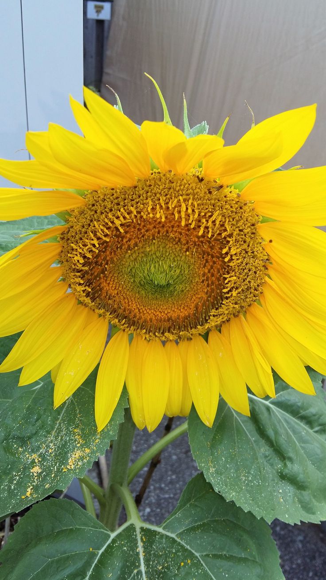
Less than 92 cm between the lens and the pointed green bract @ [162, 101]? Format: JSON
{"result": true}
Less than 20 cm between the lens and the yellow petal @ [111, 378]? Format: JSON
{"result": false}
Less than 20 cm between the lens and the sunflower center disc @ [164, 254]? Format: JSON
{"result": false}
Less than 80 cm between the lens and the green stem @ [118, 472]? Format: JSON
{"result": true}
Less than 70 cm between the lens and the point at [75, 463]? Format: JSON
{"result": true}
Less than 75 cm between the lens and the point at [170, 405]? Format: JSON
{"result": true}
